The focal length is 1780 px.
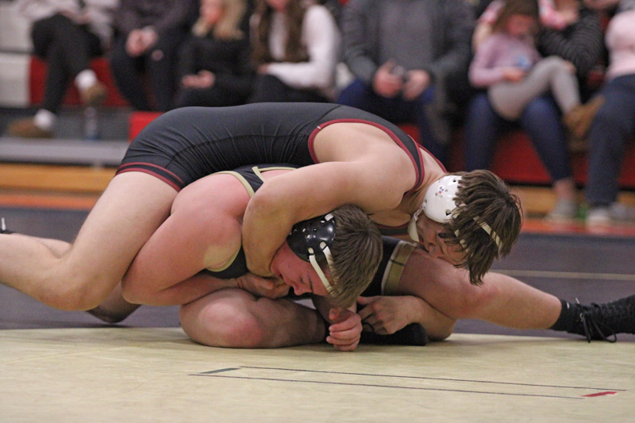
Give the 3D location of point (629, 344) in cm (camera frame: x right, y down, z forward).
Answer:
(89, 38, 505)

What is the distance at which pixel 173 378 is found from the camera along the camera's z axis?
3.63 m

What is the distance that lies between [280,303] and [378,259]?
1.79ft

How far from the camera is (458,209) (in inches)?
171

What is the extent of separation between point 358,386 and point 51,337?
4.33 ft

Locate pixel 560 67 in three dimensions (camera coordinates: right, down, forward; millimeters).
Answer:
(1454, -864, 10648)

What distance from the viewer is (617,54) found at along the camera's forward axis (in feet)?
35.3

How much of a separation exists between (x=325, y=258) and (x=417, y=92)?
6921 millimetres

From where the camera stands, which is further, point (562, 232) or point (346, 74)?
point (346, 74)

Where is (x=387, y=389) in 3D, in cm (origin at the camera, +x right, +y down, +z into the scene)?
(14, 35, 356)

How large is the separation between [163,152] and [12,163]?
921 cm

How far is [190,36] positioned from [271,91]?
1.52m

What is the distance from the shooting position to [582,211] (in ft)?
36.6

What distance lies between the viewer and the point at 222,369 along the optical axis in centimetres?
390

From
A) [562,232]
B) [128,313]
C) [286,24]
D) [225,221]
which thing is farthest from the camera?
[286,24]

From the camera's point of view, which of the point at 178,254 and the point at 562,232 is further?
the point at 562,232

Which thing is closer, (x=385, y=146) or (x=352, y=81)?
(x=385, y=146)

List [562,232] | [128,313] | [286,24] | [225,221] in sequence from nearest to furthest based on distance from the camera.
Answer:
[225,221] < [128,313] < [562,232] < [286,24]

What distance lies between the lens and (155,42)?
1298cm

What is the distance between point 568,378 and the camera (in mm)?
3971

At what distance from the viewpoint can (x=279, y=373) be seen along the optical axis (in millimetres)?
3844

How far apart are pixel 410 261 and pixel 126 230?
859 millimetres

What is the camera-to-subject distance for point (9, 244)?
4.93m
